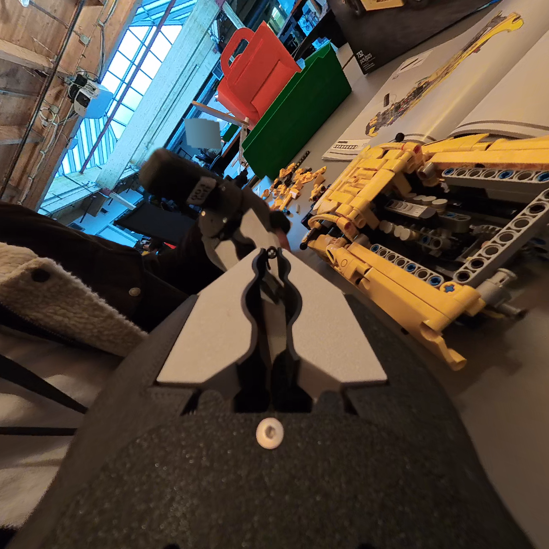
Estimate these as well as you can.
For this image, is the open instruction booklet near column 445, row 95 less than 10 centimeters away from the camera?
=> no
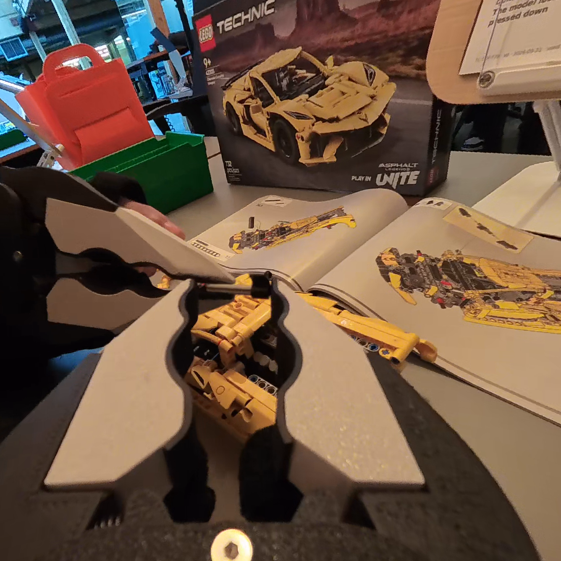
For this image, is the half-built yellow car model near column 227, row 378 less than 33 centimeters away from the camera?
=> yes
